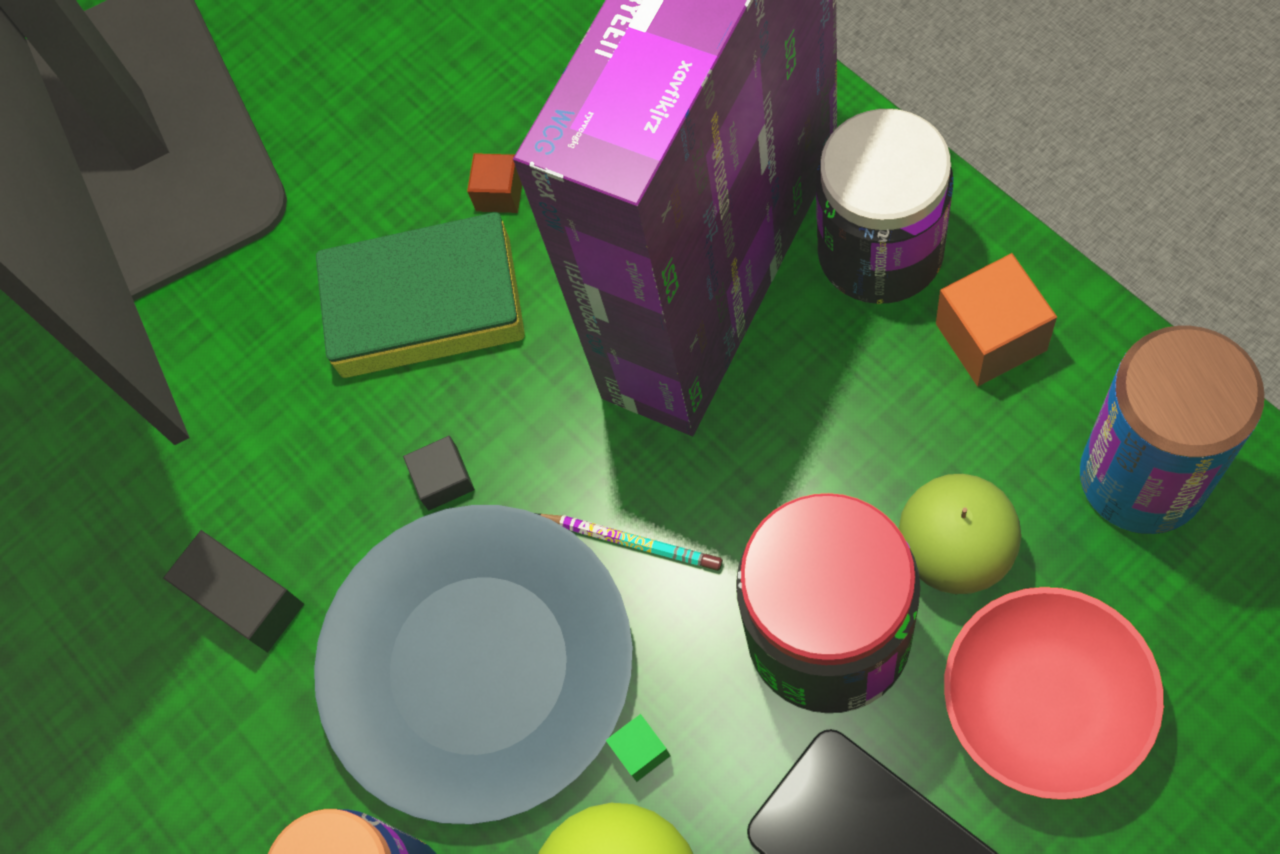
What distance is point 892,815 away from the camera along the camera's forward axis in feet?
2.457

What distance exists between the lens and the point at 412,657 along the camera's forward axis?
81.4cm

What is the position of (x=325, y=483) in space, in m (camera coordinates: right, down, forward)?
(-0.180, 0.032, 0.863)

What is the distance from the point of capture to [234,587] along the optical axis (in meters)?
0.813

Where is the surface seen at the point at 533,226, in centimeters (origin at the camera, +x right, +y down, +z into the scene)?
(-6.4, -12.1, 91.0)

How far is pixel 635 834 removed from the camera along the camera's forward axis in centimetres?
70.1

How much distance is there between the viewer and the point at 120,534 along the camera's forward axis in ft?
2.844

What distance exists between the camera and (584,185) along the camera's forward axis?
61.8cm

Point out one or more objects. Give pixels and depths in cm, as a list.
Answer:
- jar [883, 205]: 77.5 cm
- box [234, 591]: 81.2 cm

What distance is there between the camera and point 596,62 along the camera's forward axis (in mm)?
640

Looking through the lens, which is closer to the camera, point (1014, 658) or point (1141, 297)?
point (1014, 658)

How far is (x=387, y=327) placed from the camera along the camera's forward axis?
86.3cm

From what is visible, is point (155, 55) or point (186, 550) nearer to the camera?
point (186, 550)

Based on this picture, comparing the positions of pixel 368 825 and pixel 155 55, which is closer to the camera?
pixel 368 825

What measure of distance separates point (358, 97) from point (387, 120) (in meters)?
0.028

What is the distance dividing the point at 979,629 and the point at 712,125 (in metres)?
0.291

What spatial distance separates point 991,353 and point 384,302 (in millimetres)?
342

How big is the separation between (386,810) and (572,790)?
0.098 metres
